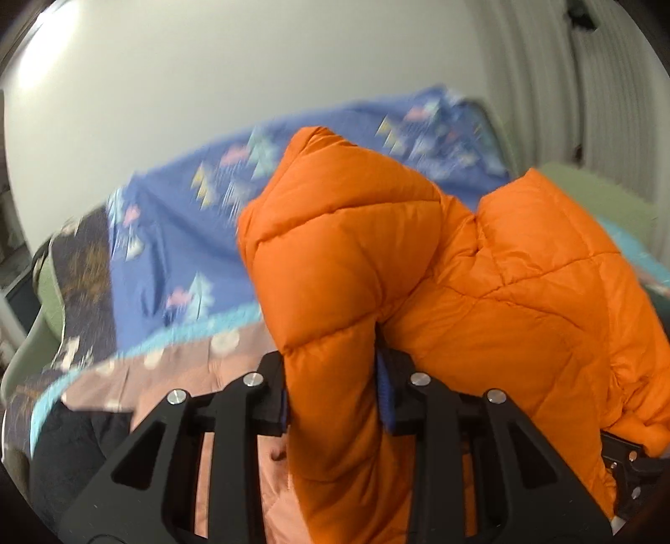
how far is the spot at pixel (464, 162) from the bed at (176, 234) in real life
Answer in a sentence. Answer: The real-world distance between the bed at (176, 234) and the spot at pixel (464, 162) is approximately 0.938 metres.
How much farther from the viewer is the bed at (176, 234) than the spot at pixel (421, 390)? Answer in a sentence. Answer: The depth of the bed at (176, 234) minus the depth of the spot at pixel (421, 390) comes out to 0.595 metres.
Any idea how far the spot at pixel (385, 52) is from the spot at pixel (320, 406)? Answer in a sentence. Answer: As the crow flies, the spot at pixel (385, 52) to the spot at pixel (320, 406) is 1.136 metres.
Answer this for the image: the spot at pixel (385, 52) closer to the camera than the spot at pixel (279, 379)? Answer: No.
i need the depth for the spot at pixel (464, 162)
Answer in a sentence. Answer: The camera's distance to the spot at pixel (464, 162) comes out to 0.728 metres.
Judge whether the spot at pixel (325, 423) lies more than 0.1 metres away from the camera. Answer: No.
